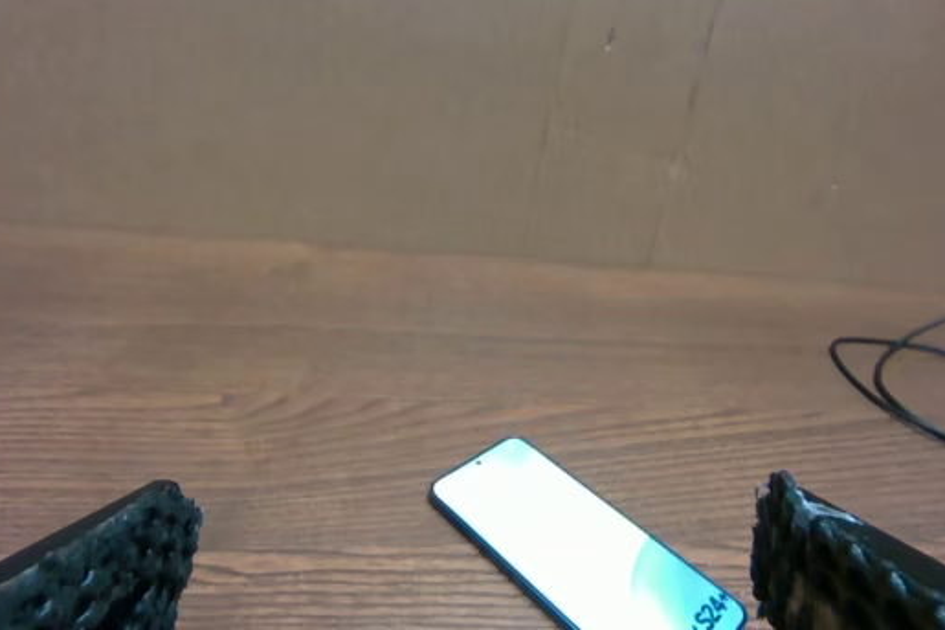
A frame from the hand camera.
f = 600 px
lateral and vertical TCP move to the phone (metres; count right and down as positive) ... 0.056, 0.177
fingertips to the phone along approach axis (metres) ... 0.137
